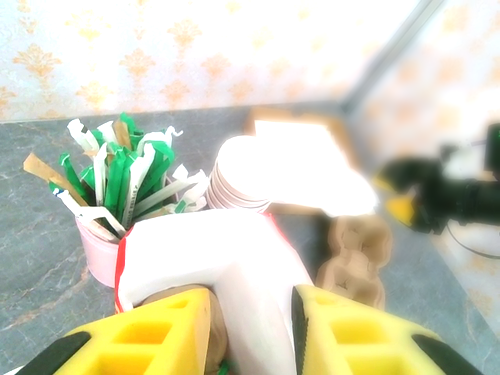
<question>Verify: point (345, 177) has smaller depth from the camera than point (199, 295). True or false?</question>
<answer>False.</answer>
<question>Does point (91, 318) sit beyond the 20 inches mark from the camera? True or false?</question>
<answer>False.</answer>
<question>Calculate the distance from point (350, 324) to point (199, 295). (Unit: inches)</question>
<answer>Approximately 1.5 inches.</answer>
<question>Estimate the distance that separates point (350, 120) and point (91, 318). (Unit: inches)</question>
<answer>Approximately 30.5 inches.</answer>
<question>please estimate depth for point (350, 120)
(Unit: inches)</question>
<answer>Approximately 34.2 inches.</answer>
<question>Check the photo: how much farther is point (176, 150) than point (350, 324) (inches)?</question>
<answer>Approximately 19.4 inches.</answer>
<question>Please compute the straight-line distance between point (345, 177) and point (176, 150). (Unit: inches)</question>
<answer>Approximately 12.8 inches.</answer>
